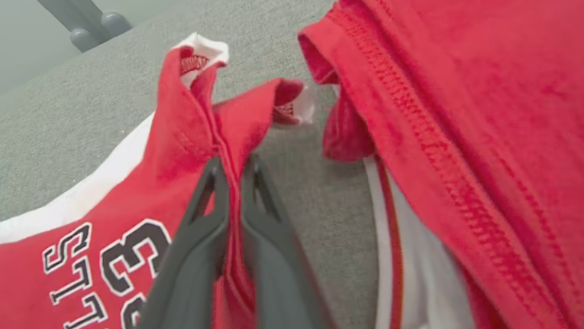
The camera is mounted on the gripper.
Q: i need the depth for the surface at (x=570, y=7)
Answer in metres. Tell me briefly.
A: It's about 0.142 m away.
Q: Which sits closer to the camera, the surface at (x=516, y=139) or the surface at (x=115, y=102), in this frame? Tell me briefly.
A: The nearer one is the surface at (x=516, y=139).
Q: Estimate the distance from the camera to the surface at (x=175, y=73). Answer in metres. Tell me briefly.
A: Looks like 0.123 m.
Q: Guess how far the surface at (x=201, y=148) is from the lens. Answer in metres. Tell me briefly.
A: About 0.119 m.
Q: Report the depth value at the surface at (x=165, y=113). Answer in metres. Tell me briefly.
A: About 0.125 m from the camera.
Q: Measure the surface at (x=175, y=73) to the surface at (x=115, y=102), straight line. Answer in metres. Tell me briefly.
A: Roughly 0.148 m in a straight line.
